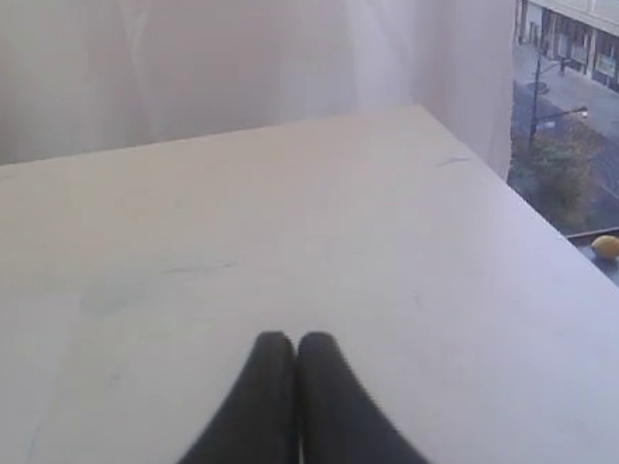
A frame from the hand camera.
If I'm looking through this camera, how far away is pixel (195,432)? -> Pixel (195,432) sits 14.5in from the camera.
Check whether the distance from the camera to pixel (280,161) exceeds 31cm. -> Yes.
